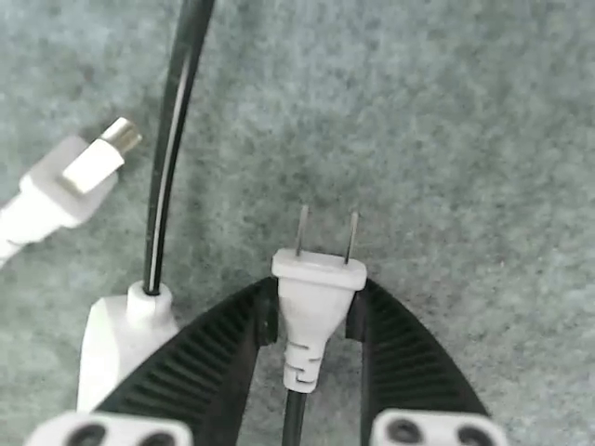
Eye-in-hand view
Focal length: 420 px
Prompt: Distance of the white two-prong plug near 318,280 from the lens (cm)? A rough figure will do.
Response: 12 centimeters

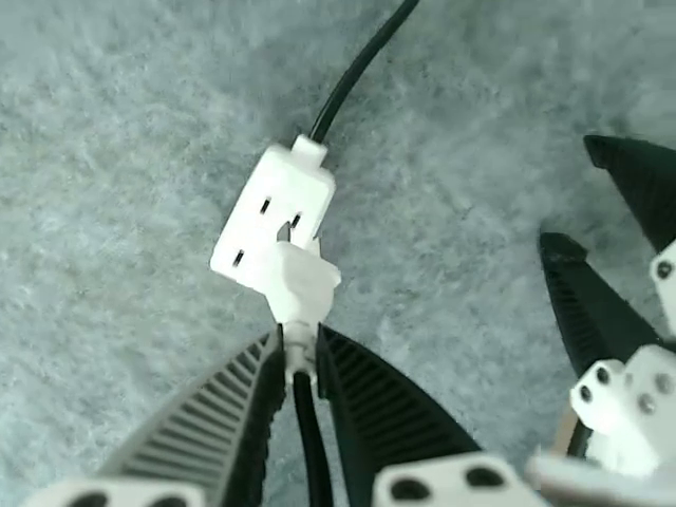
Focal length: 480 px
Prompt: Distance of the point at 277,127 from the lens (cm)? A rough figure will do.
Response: 18 centimeters

